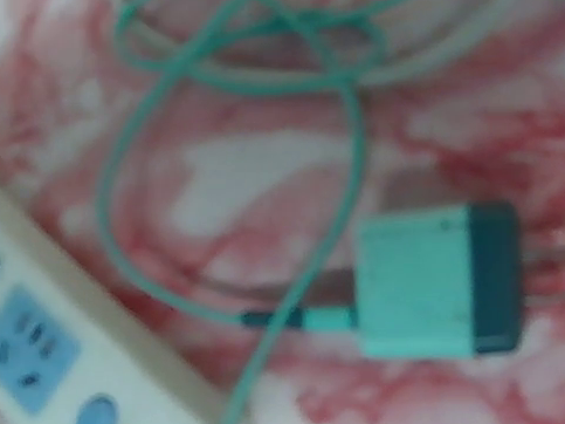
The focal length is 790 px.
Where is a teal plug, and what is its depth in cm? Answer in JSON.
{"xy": [440, 281], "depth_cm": 19.7}
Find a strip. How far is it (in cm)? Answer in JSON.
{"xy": [15, 332], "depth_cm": 24.7}
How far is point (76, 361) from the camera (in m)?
0.24
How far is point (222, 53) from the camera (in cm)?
26.2
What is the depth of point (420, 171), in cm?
23.0
